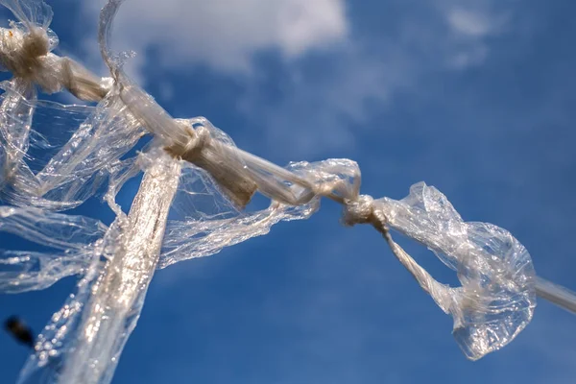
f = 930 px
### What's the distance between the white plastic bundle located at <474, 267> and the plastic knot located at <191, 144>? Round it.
Around 26 centimeters, point to point.

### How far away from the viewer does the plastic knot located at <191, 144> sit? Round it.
73 centimeters or so.

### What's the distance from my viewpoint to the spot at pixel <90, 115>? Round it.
77 centimeters or so.

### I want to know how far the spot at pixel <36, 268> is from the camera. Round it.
The camera is 66 centimeters from the spot at pixel <36, 268>.

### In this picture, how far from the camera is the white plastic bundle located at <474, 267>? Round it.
Looks like 79 centimeters.

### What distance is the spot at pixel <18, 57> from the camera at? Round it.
Approximately 78 centimeters.

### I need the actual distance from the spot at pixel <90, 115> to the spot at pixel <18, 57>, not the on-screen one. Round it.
About 8 centimeters apart.

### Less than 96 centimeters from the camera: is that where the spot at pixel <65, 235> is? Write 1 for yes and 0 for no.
1

